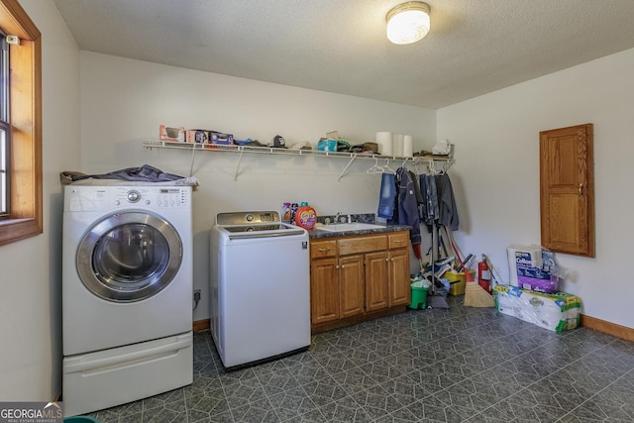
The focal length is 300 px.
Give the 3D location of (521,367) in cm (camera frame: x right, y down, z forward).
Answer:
(143, 109, 211)

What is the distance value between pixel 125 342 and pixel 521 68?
3877 millimetres

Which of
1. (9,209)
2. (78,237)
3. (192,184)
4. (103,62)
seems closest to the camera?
(9,209)

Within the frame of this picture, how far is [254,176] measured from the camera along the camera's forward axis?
9.79 ft

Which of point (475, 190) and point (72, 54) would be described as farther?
point (475, 190)

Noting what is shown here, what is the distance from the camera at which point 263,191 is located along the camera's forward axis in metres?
3.03

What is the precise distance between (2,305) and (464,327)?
3.09 m

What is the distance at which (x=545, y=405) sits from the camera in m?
1.72

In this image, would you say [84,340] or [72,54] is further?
[72,54]

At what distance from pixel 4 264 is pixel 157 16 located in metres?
1.67

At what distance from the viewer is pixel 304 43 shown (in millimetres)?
2303

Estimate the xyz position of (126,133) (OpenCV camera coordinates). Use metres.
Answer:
(-1.58, -0.65, 2.51)

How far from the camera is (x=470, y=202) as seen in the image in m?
3.83

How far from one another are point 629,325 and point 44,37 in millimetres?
4565

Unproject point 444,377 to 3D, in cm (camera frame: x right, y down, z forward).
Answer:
(84, 110, 200)

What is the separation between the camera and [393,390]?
6.17ft

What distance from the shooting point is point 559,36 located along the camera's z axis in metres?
2.25

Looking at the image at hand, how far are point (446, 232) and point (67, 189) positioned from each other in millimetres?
3928

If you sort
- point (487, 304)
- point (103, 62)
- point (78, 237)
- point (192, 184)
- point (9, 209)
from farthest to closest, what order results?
point (487, 304) → point (103, 62) → point (192, 184) → point (78, 237) → point (9, 209)

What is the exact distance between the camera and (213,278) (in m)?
2.50

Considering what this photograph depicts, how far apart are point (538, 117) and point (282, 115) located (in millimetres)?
2613

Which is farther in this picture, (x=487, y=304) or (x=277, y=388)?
(x=487, y=304)

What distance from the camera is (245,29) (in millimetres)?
2109
